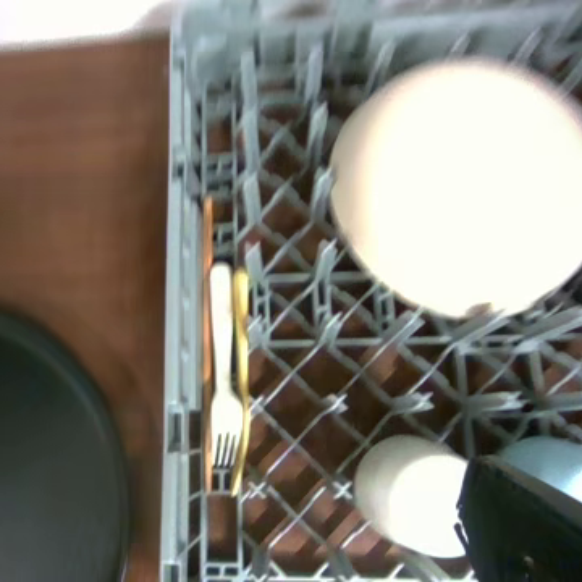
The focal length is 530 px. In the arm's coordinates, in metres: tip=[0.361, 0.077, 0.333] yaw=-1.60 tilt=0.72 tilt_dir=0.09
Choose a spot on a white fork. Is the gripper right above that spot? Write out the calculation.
White fork: pixel (225, 414)
Where the gripper would land: (264, 450)
Offset right in the picture ≈ -0.028 m
Offset up in the picture ≈ 0.027 m
Picture right, in the arm's axes = (cos(yaw), sin(yaw)) = (cos(-1.60), sin(-1.60)) = (-0.029, -1.000)
Picture up, in the arm's axes = (-sin(yaw), cos(yaw)) = (1.000, -0.029)
Move = offset right * picture right + offset up * picture up = -0.028 * (-0.029, -1.000) + 0.027 * (1.000, -0.029) = (0.028, 0.027) m
Goal = tip + move = (0.361, 0.077) + (0.028, 0.027) = (0.389, 0.104) m
Length of the move = sqrt(0.028^2 + 0.027^2) = 0.039 m
Lined up (within 0.02 m)? 0.039 >= 0.02, so no
